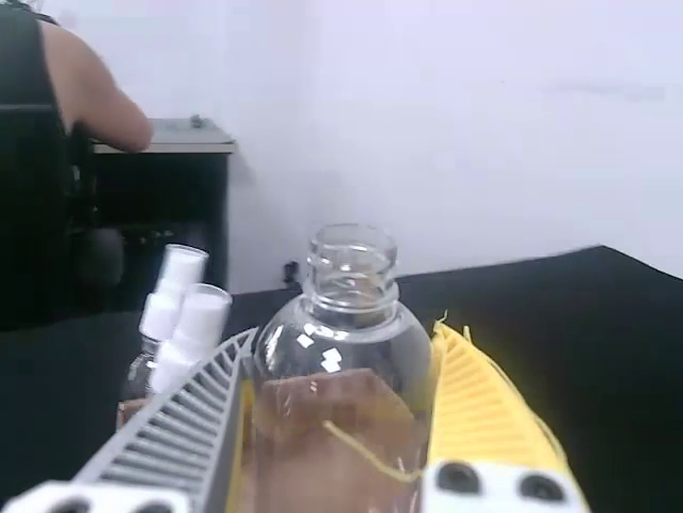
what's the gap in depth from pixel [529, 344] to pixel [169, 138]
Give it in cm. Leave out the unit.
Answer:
120.1
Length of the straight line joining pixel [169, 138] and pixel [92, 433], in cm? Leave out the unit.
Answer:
148.9
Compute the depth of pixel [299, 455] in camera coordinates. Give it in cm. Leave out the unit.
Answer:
11.0
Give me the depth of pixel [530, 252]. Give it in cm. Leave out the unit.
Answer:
86.2
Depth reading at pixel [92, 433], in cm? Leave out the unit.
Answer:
32.1
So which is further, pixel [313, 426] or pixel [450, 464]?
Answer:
pixel [313, 426]
